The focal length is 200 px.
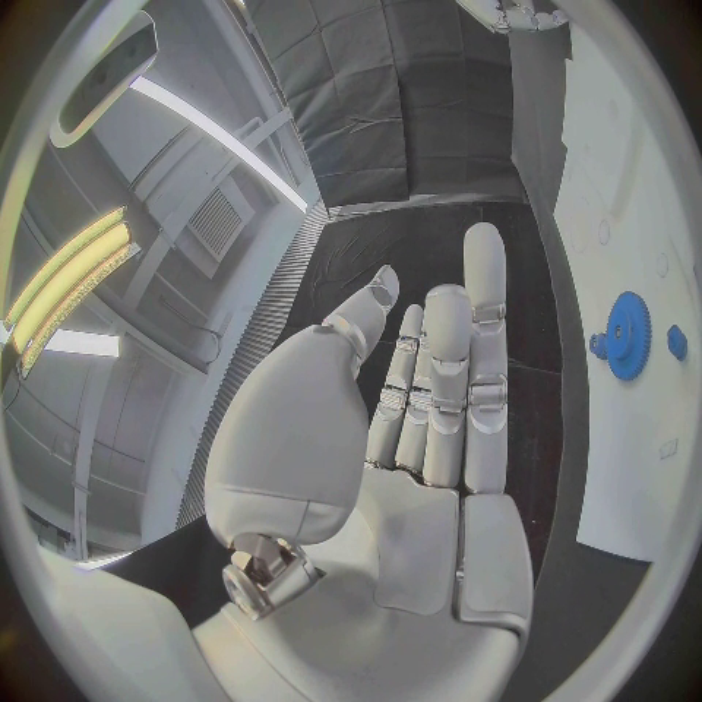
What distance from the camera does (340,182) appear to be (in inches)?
41.03

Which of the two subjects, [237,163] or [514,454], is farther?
[237,163]

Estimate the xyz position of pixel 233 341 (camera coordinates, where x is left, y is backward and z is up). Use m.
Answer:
(1.024, -1.496, 0.074)

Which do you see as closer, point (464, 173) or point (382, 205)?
point (464, 173)

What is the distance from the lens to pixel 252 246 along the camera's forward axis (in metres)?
1.82

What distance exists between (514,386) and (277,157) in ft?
9.19

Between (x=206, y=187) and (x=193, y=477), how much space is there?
6.283 ft

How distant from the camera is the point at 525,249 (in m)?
0.68

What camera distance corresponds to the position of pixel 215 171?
1.19 meters

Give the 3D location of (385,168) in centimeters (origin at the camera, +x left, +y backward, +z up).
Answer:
(-16.4, -89.9, 79.4)

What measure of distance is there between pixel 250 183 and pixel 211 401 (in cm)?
176.0

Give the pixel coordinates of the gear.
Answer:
(631,332)

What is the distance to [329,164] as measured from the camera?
3.151 feet

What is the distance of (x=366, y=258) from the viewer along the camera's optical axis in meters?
1.08

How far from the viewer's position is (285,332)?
3.851ft

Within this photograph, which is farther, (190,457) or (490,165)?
(190,457)

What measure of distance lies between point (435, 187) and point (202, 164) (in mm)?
1789

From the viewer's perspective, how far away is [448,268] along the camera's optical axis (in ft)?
2.71
